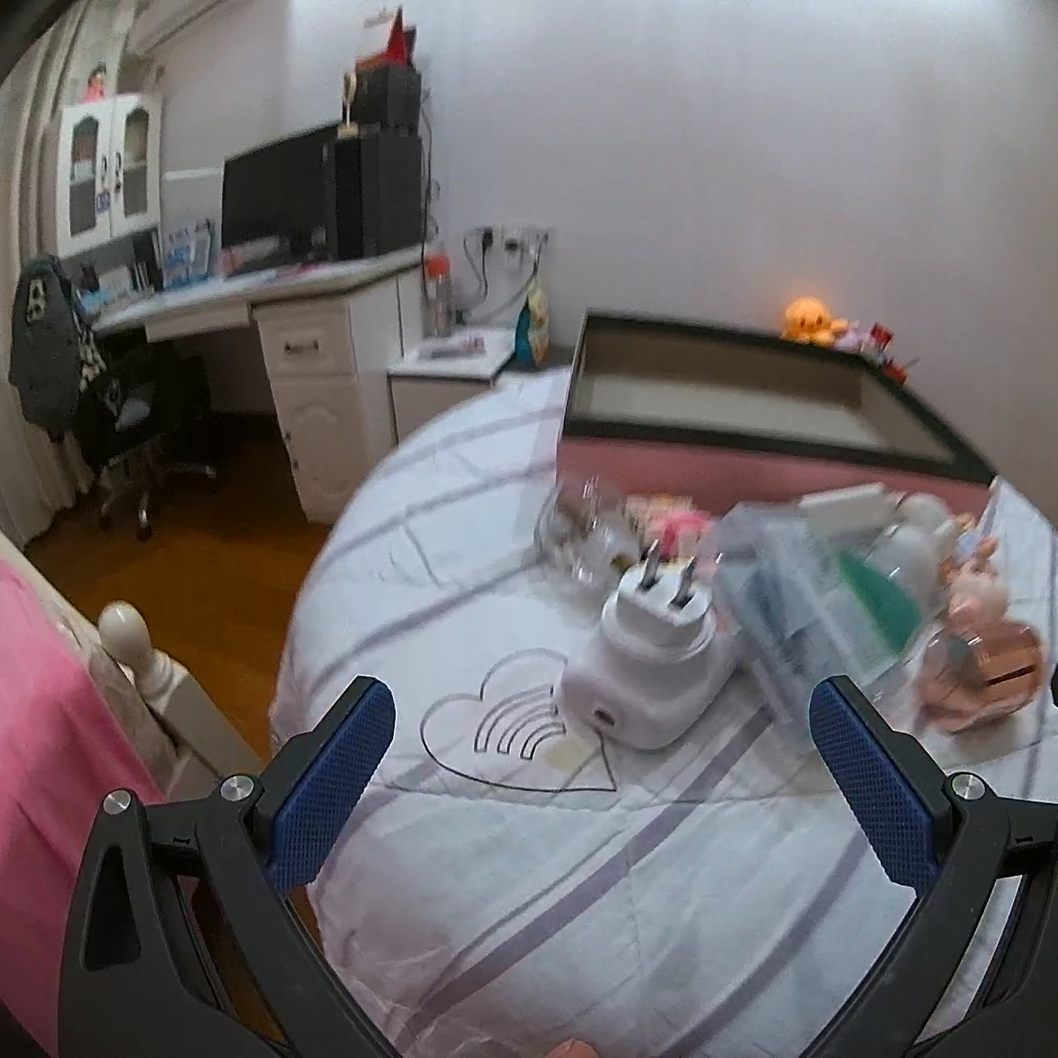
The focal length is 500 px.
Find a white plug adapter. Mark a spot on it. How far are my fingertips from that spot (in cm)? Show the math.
Where the fingertips would meet: pixel (596, 666), depth ≈ 13.1 cm
White plug adapter: pixel (650, 666), depth ≈ 15.2 cm
Ahead = object depth - fingertip depth = 15.2 - 13.1 = 2.1 cm
Right of the fingertips ≈ 1.7 cm
Down from the fingertips ≈ 0.6 cm
Distance = √(ahead² + right² + down²) = √(2.1² + 1.7² + 0.6²) = 2.8 cm
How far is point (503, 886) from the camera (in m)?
0.121
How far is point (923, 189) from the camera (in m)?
0.989
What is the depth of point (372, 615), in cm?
20.0
